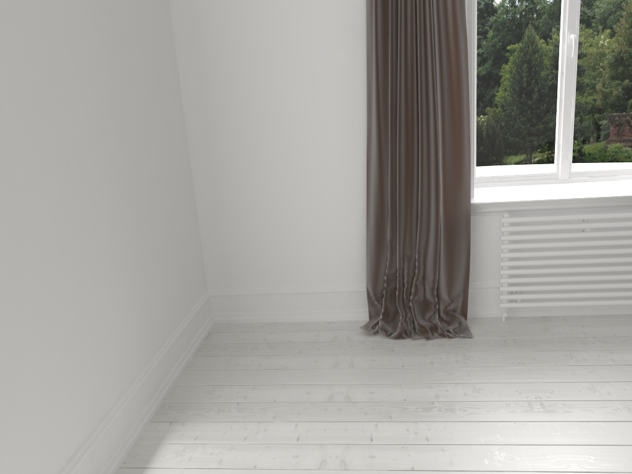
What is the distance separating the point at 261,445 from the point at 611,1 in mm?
2847

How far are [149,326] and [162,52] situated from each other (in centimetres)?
133

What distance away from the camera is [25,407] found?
157cm

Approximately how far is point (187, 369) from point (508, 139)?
2.19 meters

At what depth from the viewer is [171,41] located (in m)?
2.82

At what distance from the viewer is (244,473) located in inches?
77.4

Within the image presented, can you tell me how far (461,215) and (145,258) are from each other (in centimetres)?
156

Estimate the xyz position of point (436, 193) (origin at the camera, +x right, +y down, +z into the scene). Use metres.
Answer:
(0.61, -0.22, 2.78)

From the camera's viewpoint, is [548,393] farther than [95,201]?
Yes

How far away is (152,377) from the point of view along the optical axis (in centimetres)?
240

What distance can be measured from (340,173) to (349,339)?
89 cm

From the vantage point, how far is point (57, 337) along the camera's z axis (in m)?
1.74

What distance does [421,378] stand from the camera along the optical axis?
8.23ft

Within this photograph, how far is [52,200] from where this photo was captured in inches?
68.6

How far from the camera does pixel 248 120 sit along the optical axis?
116 inches

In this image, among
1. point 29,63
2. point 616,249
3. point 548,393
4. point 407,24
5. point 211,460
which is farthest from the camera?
point 616,249

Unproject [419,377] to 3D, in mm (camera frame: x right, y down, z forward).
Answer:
(478, 645, 2514)

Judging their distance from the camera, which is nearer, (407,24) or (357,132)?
(407,24)

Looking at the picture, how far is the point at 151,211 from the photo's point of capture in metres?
2.49

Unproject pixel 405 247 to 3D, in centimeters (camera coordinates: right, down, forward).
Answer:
(48, 6, 293)

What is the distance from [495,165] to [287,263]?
135cm

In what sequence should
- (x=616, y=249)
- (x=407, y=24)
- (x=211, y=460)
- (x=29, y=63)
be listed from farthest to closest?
(x=616, y=249) → (x=407, y=24) → (x=211, y=460) → (x=29, y=63)
